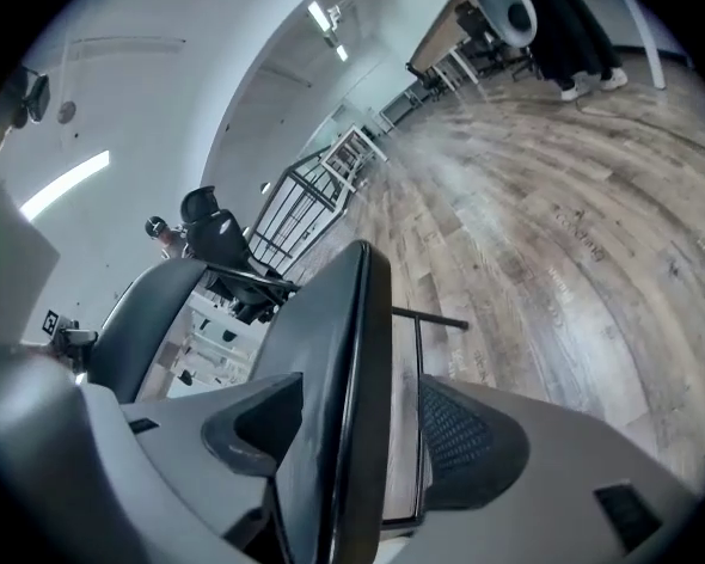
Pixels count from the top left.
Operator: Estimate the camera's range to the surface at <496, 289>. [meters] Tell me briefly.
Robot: Roughly 0.426 metres from the viewpoint.
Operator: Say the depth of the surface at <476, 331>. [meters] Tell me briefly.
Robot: I'd say 0.416 metres.
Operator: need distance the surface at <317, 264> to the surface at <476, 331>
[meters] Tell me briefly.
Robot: Roughly 1.782 metres in a straight line.
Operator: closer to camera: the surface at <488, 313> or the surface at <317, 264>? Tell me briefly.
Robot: The surface at <488, 313> is closer.
